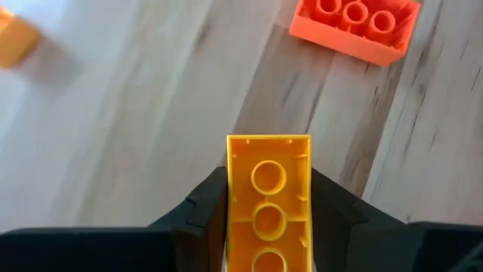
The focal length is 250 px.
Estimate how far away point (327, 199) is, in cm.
7.6
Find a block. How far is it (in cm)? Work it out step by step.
Pixel: (363, 27)
Endpoints: (290, 33), (411, 33)
Span in the image = 411 - 290 = 121 px
Real span ≈ 6.7 cm
Depth = focal length · real span / span in the image = 250 · 6.7 / 121 = 13.8 cm
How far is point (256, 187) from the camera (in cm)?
8.6
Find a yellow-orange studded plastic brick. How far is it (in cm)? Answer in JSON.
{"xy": [269, 240], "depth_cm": 8.4}
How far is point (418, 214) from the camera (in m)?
0.148
